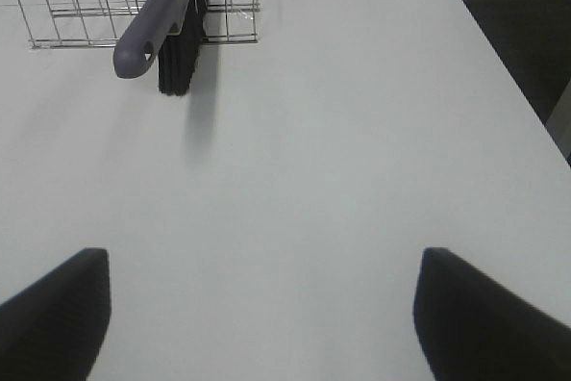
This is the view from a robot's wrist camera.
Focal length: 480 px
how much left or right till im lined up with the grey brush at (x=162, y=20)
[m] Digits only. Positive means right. -0.086
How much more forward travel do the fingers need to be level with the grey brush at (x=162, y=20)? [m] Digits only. 0.366
